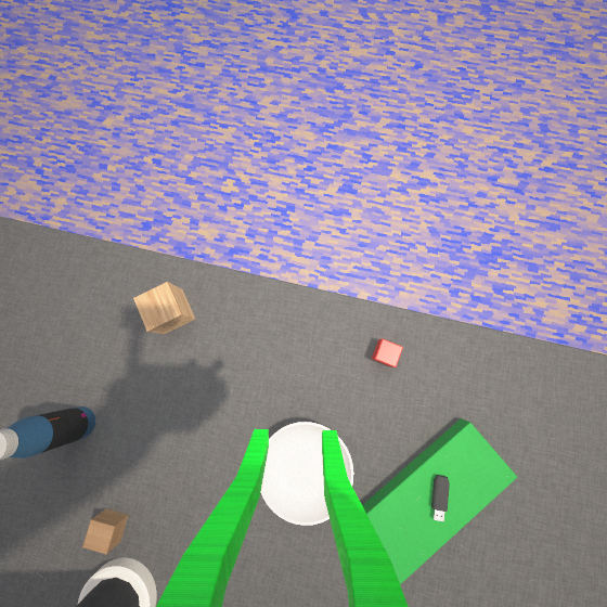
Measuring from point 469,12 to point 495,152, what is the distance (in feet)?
2.495

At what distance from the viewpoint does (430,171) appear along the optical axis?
4.793 feet

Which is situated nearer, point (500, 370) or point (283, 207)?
point (500, 370)

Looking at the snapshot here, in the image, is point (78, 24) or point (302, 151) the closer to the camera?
point (302, 151)

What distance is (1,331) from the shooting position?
47.2 cm

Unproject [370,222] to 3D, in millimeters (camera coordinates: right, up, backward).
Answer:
(295, 358, -1432)

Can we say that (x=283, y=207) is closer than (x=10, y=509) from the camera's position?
No

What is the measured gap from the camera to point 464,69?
154.0cm

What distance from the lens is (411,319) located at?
1.485 ft

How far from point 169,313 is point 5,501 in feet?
1.110

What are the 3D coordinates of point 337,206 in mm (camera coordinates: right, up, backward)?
(153, 435, -1450)

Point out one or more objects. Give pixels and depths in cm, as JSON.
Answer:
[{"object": "box", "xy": [413, 496], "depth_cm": 39.0}, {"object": "bottle", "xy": [46, 431], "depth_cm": 36.5}, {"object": "bowl", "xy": [298, 474], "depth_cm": 42.1}, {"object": "block", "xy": [387, 352], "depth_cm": 41.8}, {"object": "USB stick", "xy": [440, 496], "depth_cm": 38.0}]

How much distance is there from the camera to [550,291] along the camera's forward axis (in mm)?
1352

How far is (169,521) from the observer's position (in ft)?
1.382

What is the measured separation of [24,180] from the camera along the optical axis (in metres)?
1.531

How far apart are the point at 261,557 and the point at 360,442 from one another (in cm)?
18.9

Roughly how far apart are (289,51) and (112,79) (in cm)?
89.3

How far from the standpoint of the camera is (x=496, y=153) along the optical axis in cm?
146.4
